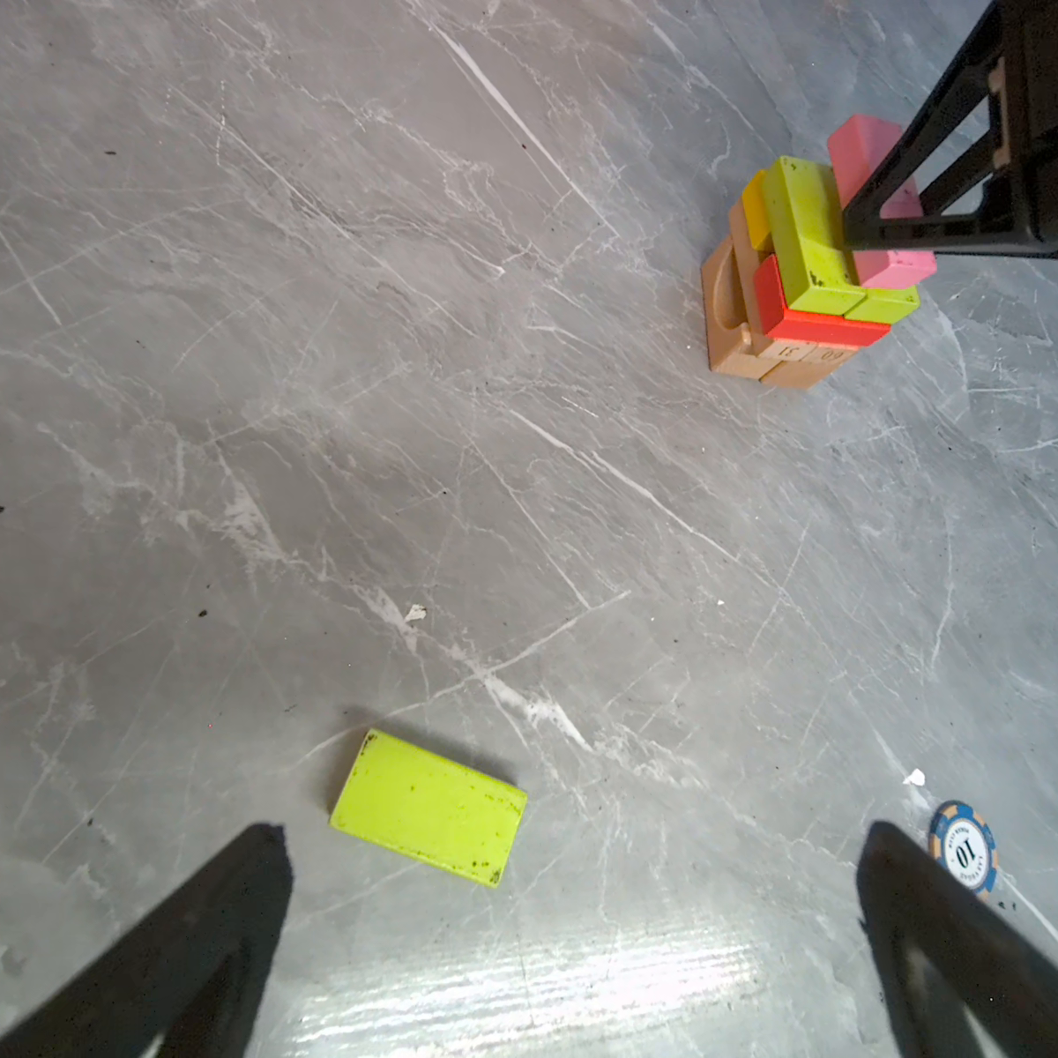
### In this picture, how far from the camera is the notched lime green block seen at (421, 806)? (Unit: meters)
The notched lime green block seen at (421, 806) sits about 0.199 m away.

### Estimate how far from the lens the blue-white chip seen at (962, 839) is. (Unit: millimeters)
I'd say 284 mm.

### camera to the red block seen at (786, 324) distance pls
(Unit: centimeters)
About 25.5 cm from the camera.

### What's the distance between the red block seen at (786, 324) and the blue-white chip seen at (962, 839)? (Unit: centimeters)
Around 24.3 cm.

